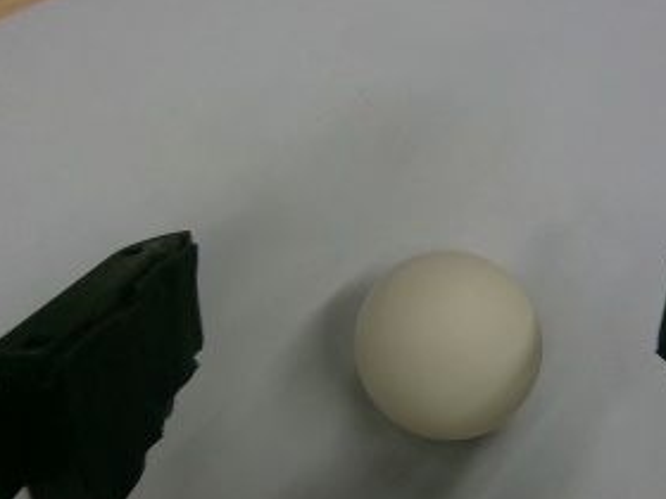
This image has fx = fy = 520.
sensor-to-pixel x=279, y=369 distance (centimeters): 12.8
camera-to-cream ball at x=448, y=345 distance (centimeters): 9.5
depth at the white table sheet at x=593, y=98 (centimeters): 16.6
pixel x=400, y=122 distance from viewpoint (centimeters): 16.1
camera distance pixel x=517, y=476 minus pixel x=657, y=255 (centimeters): -2.4
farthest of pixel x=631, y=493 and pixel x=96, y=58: pixel x=96, y=58
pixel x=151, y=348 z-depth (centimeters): 8.0
